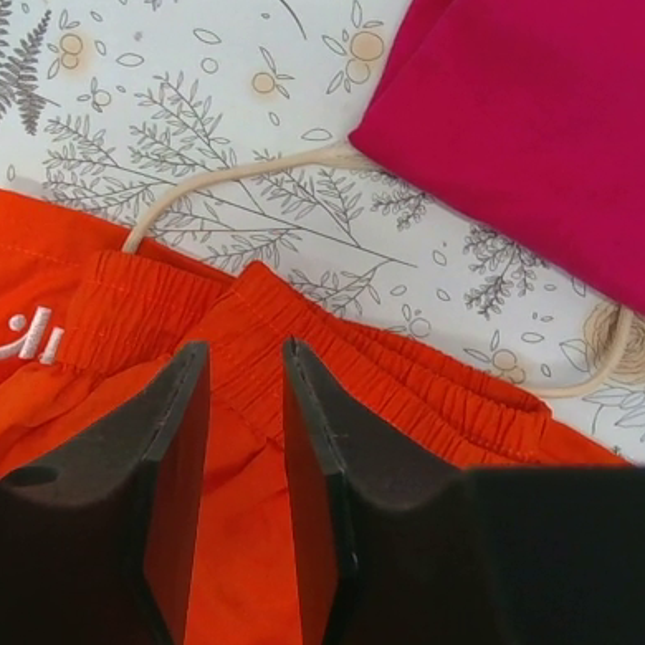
lateral correction for the orange cloth near 126,310 (cm; positive means right) = -5
lateral correction for the magenta cloth near 586,103 (cm; positive means right) = 12
depth of the magenta cloth near 586,103 (cm) = 23
